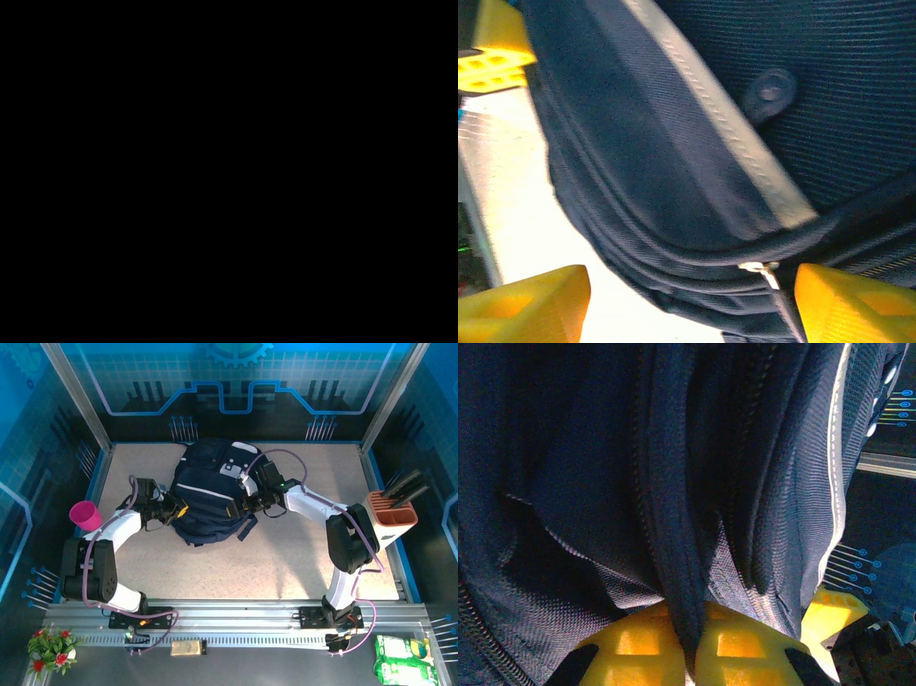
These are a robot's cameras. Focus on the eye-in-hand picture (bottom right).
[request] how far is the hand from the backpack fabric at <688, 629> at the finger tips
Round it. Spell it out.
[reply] Two centimetres.
